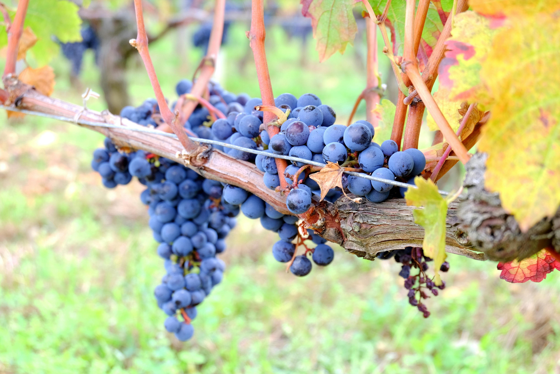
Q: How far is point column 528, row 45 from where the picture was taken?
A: Approximately 22.3 cm
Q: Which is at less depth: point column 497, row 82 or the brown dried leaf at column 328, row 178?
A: Point column 497, row 82
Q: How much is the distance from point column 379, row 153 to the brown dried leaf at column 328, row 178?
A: Approximately 2.9 cm
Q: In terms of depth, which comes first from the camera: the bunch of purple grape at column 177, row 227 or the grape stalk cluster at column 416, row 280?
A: The grape stalk cluster
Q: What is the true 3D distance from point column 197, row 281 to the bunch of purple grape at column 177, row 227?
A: Approximately 4.4 cm
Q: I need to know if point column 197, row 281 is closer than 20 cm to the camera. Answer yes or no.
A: No
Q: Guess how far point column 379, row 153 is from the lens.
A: Approximately 28.7 cm
